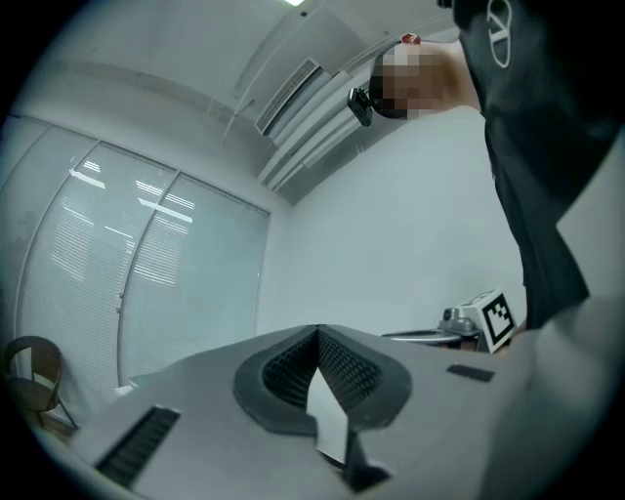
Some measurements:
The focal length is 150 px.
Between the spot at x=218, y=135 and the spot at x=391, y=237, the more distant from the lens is the spot at x=218, y=135.
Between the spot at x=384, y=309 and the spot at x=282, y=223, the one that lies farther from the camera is the spot at x=282, y=223.
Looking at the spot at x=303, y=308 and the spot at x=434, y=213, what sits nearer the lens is the spot at x=434, y=213.
